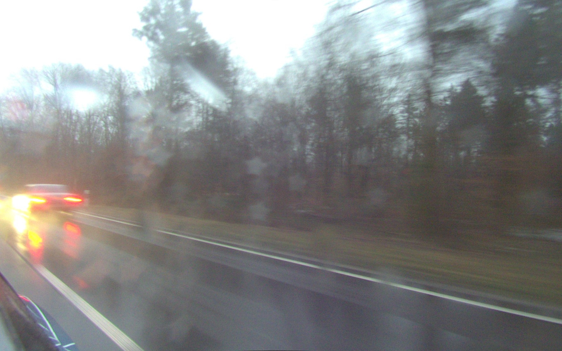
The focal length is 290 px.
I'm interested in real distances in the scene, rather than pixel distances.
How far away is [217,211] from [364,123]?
859 centimetres

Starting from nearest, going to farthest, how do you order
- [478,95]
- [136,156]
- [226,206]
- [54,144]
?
[478,95]
[226,206]
[136,156]
[54,144]

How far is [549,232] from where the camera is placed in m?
13.3

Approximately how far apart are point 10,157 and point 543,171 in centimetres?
8297

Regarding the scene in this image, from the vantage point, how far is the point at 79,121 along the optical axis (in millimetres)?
54101

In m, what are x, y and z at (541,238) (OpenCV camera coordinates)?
(10.58, 2.49, 11.69)

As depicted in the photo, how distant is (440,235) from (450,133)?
348 centimetres

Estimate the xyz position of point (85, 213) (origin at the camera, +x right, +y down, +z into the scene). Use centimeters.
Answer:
(-758, 152, 1157)

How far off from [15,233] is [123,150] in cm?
2549

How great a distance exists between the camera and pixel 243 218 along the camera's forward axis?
14017 mm

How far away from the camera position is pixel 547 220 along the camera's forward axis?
16394mm

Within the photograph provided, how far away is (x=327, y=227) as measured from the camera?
1582 centimetres

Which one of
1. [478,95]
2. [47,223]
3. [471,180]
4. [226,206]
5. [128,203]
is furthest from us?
[128,203]

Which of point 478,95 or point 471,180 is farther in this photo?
point 471,180

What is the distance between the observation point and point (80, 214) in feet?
37.1

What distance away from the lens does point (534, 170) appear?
12.1 meters

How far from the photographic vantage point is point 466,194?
1030 cm

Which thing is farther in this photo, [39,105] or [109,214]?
[39,105]

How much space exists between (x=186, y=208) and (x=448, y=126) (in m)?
13.8

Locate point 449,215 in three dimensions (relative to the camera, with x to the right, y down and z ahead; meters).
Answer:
(5.77, 1.34, 9.73)

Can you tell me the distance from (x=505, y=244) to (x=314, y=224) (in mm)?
7344

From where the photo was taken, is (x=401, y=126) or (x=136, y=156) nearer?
(x=401, y=126)

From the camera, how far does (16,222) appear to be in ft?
36.8
